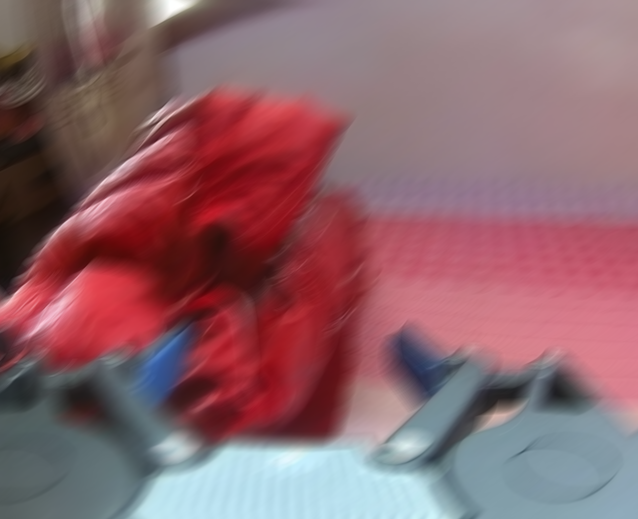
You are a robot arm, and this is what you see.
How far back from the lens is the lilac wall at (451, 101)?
46.1 cm
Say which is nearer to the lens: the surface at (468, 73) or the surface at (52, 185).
The surface at (468, 73)
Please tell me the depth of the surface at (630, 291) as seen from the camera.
27.2 cm
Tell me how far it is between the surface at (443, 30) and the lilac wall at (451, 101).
9.6 cm
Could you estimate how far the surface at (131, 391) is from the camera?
7.1 cm
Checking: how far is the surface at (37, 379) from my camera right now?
6.7 cm
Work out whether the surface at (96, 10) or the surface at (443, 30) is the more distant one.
The surface at (96, 10)
